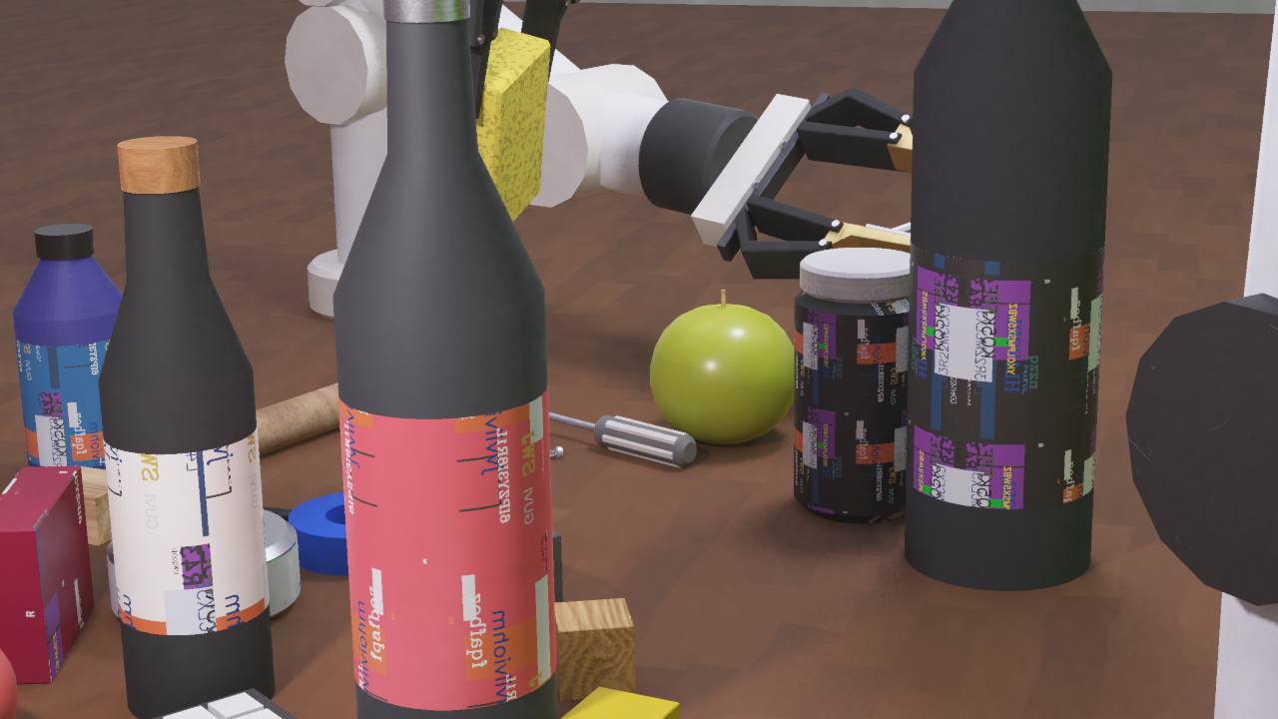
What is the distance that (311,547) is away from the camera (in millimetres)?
990

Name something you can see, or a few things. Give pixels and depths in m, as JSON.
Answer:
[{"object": "cube", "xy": [594, 647], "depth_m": 0.845}, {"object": "box", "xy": [43, 570], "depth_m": 0.866}]

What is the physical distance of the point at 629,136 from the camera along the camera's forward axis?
127.7cm

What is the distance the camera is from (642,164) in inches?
49.88

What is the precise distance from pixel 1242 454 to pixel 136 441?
1.373 ft

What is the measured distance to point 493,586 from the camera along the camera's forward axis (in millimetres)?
743

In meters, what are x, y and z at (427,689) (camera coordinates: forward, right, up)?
(0.749, -0.076, -0.119)

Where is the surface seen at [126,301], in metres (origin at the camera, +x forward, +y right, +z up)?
(0.803, -0.198, 0.023)

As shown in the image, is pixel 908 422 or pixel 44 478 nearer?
pixel 44 478

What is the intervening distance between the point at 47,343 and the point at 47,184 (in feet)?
3.04

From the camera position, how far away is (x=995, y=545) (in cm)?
94.9

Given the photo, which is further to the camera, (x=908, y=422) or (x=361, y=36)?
(x=361, y=36)

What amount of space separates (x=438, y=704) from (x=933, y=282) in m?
0.32

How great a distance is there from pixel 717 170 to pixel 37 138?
119.4 centimetres

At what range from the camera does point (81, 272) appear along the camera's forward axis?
1090 mm

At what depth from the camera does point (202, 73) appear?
2683mm

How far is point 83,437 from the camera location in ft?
3.60

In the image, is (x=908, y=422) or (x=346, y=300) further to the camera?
(x=908, y=422)
